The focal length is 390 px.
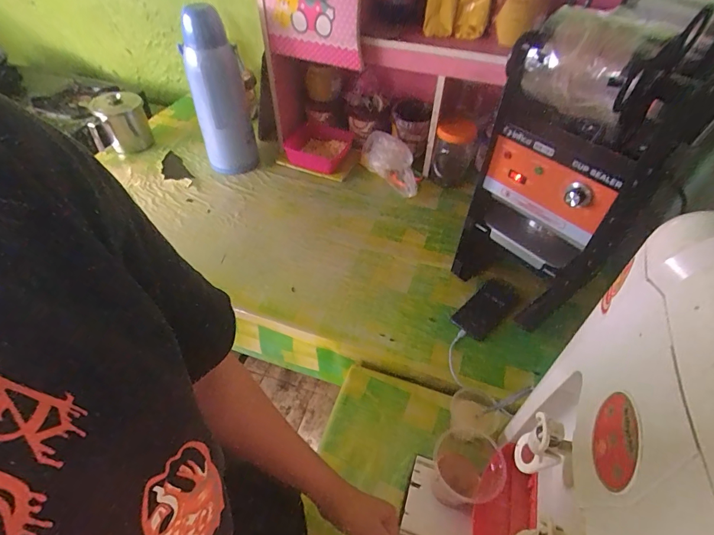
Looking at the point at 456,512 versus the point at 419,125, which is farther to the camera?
the point at 419,125

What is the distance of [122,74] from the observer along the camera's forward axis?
4.951ft

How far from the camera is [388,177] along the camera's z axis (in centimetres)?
104.3

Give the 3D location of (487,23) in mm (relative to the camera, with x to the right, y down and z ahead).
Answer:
(282, -527, 832)

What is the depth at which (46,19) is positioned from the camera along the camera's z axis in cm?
144.0

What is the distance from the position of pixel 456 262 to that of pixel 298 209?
43.1 centimetres

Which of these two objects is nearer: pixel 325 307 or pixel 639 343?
pixel 639 343

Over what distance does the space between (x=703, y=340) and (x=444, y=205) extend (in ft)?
2.668

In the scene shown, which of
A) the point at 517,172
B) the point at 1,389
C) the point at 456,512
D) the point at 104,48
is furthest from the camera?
the point at 104,48

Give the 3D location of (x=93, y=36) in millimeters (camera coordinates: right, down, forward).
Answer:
(-977, -858, 1429)

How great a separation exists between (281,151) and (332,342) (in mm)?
640

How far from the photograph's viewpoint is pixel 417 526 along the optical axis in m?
0.550

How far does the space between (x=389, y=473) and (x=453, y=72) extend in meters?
0.815

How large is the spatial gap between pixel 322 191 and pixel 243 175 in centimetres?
23.1

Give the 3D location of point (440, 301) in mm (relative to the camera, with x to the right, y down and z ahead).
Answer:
(172, 70, 796)

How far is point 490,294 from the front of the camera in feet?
2.600

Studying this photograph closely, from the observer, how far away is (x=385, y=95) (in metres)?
1.041

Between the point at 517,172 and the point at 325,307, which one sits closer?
the point at 517,172

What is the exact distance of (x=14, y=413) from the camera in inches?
5.56

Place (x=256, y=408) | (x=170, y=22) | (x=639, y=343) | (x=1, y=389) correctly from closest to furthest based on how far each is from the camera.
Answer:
(x=1, y=389)
(x=639, y=343)
(x=256, y=408)
(x=170, y=22)

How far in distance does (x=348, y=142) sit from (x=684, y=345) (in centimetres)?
104.4

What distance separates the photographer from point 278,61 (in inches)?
39.11

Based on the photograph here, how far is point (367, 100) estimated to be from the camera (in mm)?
1091
